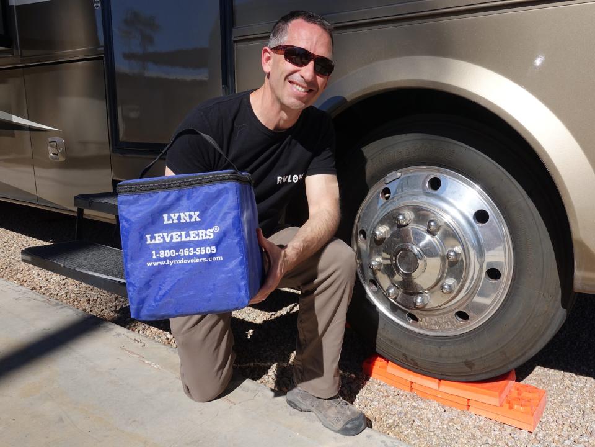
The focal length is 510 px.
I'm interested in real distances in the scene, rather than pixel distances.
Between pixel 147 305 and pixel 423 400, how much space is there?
1153 millimetres

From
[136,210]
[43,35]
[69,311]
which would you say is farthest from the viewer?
[43,35]

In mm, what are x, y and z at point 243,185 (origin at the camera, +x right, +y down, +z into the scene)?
(-148, -104, 1395)

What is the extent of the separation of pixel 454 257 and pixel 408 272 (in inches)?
7.1

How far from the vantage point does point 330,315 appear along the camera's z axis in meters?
1.87

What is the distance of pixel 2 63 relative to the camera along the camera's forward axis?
3281 mm

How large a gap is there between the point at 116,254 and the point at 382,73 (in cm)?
165

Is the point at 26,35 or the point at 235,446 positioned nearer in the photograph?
the point at 235,446

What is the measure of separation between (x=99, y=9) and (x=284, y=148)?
1.54 m

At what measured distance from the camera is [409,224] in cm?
191

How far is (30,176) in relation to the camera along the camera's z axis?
3334mm

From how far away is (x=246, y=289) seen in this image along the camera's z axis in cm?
135

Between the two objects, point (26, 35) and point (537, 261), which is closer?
point (537, 261)

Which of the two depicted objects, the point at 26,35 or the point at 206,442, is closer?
the point at 206,442

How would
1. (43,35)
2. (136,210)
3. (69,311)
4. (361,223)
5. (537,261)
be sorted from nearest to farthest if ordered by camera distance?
(136,210) → (537,261) → (361,223) → (69,311) → (43,35)

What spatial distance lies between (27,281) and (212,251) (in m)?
2.35

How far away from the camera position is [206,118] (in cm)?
184

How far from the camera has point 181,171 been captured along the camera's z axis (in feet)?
5.71

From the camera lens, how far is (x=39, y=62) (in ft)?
10.0

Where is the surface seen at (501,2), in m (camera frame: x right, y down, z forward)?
(0.62, -0.67, 1.56)

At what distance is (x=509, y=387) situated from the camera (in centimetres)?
191

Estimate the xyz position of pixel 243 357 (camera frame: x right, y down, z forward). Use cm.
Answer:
(-24, 59, 225)

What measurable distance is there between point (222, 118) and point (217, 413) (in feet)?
3.40
